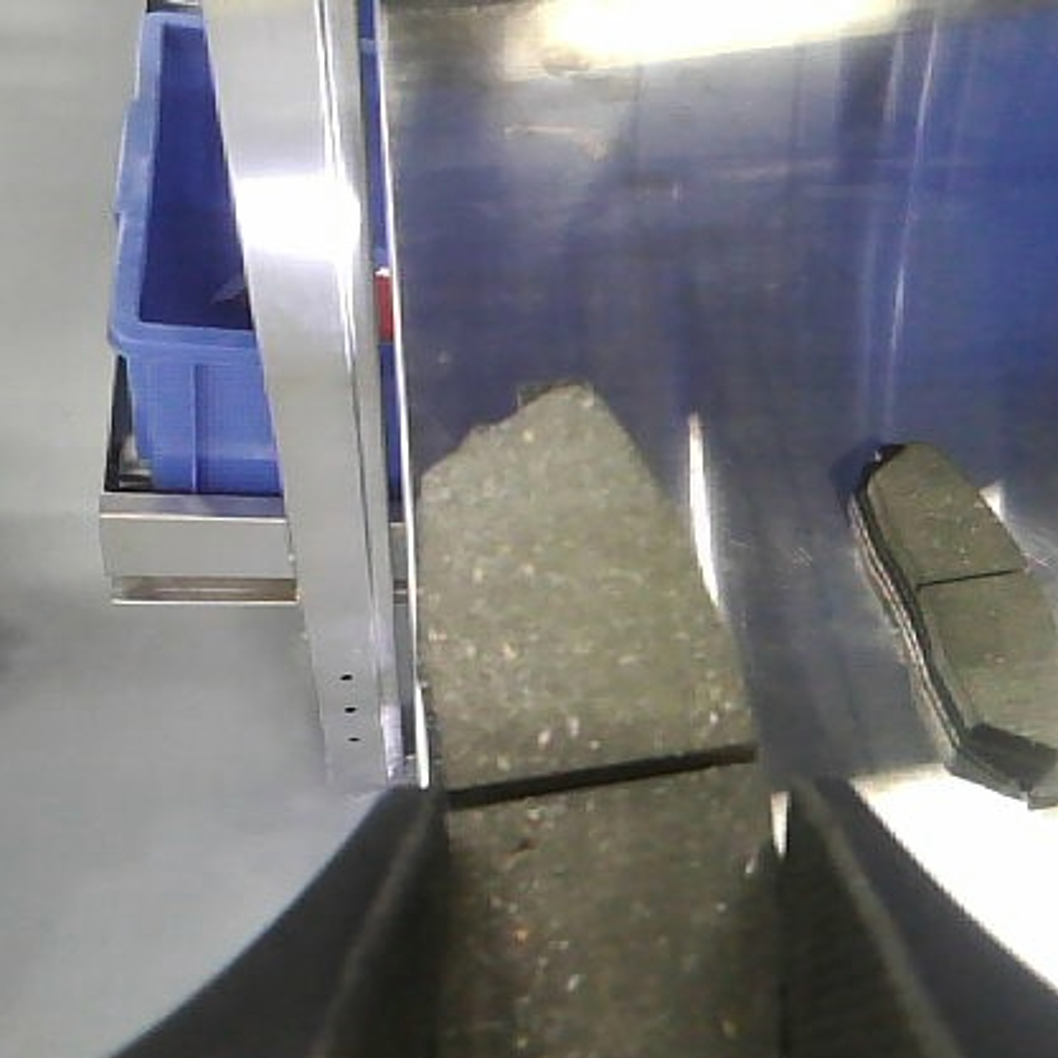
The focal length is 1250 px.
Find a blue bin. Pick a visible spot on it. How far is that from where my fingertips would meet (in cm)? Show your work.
Where the fingertips would meet: at (621, 865), depth ≈ 12.0 cm
Blue bin: at (224, 399), depth ≈ 81.7 cm
Ahead = object depth - fingertip depth = 81.7 - 12.0 = 69.7 cm
Right of the fingertips ≈ -25.7 cm
Down from the fingertips ≈ -13.0 cm
Straight-line distance = √(ahead² + right² + down²) = √(69.7² + (-25.7)² + (-13.0)²) = 75.4 cm
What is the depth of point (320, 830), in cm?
112.3
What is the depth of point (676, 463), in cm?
36.4
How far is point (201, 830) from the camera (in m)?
1.113
